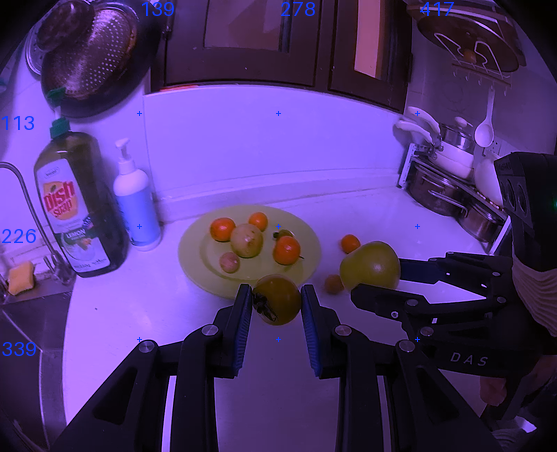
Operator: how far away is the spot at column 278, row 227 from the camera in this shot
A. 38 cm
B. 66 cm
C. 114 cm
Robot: A. 38 cm
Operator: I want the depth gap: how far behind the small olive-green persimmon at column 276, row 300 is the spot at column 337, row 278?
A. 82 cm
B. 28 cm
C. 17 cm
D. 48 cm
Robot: C. 17 cm
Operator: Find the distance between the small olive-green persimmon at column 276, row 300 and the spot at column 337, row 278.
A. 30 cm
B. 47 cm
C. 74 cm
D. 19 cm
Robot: D. 19 cm
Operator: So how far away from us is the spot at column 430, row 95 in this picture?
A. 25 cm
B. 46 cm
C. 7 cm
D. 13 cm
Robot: B. 46 cm
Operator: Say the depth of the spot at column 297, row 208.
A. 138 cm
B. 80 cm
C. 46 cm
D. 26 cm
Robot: C. 46 cm
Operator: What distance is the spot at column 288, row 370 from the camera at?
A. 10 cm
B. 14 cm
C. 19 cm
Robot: C. 19 cm
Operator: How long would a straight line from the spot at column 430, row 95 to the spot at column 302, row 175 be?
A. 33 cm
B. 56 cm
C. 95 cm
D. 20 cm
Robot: B. 56 cm
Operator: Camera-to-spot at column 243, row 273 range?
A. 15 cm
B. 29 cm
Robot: B. 29 cm
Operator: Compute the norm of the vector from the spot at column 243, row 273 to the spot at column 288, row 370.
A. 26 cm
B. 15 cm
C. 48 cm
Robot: B. 15 cm
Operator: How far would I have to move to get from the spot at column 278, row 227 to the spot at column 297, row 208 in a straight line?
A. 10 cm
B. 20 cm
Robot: A. 10 cm
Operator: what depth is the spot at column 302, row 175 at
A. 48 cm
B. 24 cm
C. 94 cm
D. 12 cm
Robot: A. 48 cm
